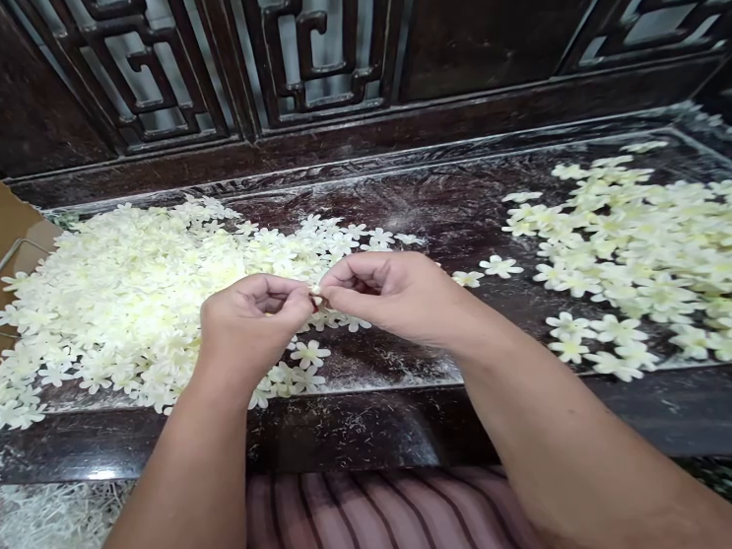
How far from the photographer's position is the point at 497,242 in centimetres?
39.9

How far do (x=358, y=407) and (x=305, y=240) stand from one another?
23.1cm

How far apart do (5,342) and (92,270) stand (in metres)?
0.152

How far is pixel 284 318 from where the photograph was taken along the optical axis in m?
0.184

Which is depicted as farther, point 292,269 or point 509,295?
point 509,295

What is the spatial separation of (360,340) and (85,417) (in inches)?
11.13

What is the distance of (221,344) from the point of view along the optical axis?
0.167m

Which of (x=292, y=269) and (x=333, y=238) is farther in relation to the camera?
(x=333, y=238)

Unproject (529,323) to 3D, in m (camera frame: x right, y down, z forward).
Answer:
(0.138, 0.060, 0.332)

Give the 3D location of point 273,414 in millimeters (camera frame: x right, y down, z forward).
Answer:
(-77, 160, 246)

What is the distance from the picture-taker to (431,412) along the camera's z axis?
0.871 feet

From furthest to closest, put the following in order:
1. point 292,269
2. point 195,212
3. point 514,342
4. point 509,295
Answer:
1. point 195,212
2. point 509,295
3. point 292,269
4. point 514,342

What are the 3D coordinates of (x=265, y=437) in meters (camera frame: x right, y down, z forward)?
(-0.081, 0.180, 0.234)

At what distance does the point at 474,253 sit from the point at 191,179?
1.369 feet

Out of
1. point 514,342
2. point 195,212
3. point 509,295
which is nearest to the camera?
point 514,342

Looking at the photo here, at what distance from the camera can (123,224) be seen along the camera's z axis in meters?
0.320

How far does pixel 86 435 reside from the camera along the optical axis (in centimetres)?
21.0

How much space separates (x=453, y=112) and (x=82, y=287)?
545 millimetres

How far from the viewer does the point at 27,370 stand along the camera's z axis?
0.755ft

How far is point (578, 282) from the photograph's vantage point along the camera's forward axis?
0.351 m

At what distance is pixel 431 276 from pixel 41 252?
1.454 ft

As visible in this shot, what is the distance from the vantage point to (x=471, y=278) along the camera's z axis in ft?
1.146
